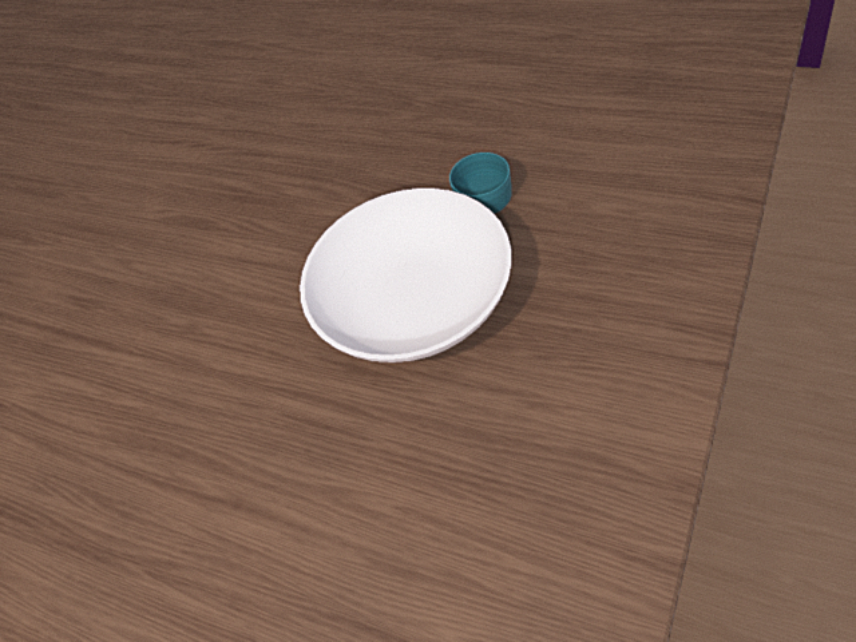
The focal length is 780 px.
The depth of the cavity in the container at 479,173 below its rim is 22 millimetres.
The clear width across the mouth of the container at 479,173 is 43 millimetres.
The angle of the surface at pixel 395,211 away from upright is 33°.
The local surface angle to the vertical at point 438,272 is 90°.
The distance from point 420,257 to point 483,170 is 92 millimetres.
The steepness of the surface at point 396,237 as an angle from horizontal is 35°.
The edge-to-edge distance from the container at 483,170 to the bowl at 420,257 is 13 millimetres.
